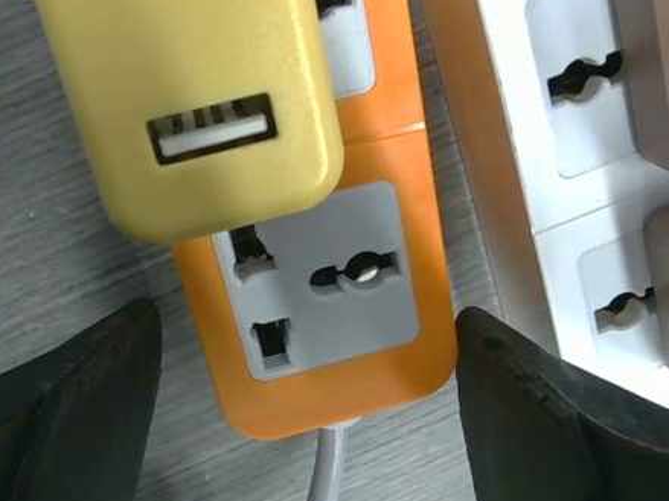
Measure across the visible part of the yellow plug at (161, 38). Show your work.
Physical span ≈ 2.4 cm
Edge pixels: (54, 61), (314, 6)
Apparent span = √((314 − 54)² + (61 − 6)²) = 266 px
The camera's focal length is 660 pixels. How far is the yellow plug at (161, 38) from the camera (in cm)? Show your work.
Distance = focal length × physical span / apparent span = 660 × 2.4 / 266 = 6.0 cm
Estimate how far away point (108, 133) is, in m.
0.062
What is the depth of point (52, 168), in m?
0.136
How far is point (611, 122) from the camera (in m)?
0.118
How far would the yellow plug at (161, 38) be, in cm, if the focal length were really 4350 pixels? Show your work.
Distance = focal length × physical span / apparent span = 4350 × 2.4 / 266 = 39.2 cm
